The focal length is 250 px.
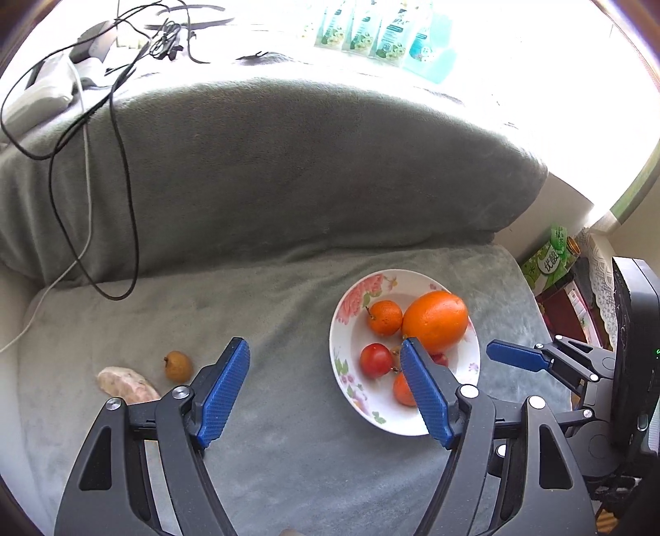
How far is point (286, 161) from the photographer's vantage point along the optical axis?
19.8 cm

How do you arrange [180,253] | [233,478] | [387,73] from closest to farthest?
[233,478] → [180,253] → [387,73]

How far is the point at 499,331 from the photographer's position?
30.2 centimetres

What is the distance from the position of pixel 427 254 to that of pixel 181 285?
1.062ft

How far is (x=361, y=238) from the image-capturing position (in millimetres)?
321

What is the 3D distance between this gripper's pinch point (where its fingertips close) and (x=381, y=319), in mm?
122

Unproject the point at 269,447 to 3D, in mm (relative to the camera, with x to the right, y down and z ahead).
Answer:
(-50, 154, 184)

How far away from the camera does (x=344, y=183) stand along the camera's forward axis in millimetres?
238

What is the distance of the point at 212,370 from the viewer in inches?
3.36

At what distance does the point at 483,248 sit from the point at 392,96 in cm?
33.1

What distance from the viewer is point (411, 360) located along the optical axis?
3.92 inches

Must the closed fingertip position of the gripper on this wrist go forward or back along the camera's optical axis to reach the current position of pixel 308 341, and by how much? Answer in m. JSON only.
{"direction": "forward", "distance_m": 0.115}

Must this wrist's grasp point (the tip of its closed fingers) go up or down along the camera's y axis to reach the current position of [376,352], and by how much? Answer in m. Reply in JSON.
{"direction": "down", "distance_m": 0.038}

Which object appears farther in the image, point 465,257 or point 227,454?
point 465,257

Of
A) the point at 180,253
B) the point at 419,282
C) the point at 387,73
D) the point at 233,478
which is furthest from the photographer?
the point at 387,73

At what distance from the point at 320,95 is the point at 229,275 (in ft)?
0.655

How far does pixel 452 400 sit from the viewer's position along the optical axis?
69 mm

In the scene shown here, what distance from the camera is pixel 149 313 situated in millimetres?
218

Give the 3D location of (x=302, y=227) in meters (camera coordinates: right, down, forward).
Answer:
(-0.026, -0.052, 0.280)

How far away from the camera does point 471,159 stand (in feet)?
0.786

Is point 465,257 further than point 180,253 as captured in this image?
Yes

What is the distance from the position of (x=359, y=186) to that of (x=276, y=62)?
0.150m

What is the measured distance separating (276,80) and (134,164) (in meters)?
0.128

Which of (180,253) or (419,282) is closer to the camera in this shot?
(180,253)

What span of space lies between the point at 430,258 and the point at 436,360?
0.158 metres

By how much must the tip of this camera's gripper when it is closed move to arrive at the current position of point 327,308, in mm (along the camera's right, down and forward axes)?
(2, 2, 138)

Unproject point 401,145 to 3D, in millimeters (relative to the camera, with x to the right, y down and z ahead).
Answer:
(71, -121, 210)
